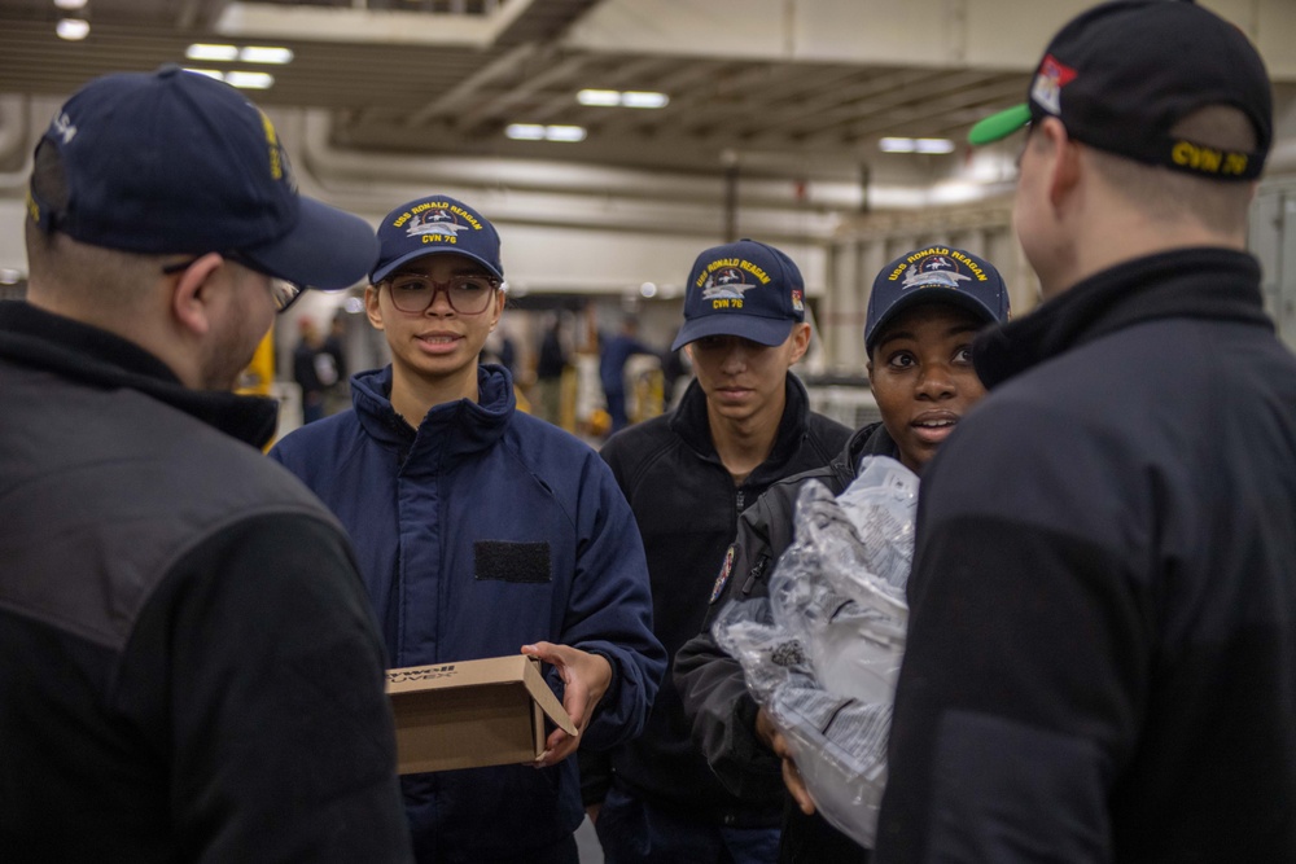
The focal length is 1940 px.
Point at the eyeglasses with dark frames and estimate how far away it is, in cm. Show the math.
Position in the image: (276, 284)
Endpoints: (167, 264), (301, 293)
Size in pixels = √((301 - 167)² + (293 - 264)²) = 137 px
Actual size ≈ 12.1 cm
Depth = focal length × actual size / size in pixels = 1940 × 12.1 / 137 = 171.3 cm
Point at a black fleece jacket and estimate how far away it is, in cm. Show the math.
Position in the image: (686, 580)
Endpoints: (659, 806), (701, 390)
Size in pixels = √((701 - 659)² + (806 - 390)²) = 418 px
Actual size ≈ 63.1 cm
Depth = focal length × actual size / size in pixels = 1940 × 63.1 / 418 = 292.9 cm
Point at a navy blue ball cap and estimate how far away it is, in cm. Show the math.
Position in the image: (192, 181)
Endpoints: (49, 125), (376, 251)
Size in pixels = √((376 - 49)² + (251 - 125)²) = 350 px
Actual size ≈ 28.2 cm
Depth = focal length × actual size / size in pixels = 1940 × 28.2 / 350 = 156.3 cm
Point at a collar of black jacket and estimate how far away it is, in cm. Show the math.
Position in the image: (1125, 306)
Endpoints: (972, 352), (1257, 267)
Size in pixels = √((1257 - 972)² + (352 - 267)²) = 297 px
Actual size ≈ 23.7 cm
Depth = focal length × actual size / size in pixels = 1940 × 23.7 / 297 = 154.8 cm
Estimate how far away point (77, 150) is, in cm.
155.2
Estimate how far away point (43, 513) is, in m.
1.483
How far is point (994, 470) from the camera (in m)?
1.474
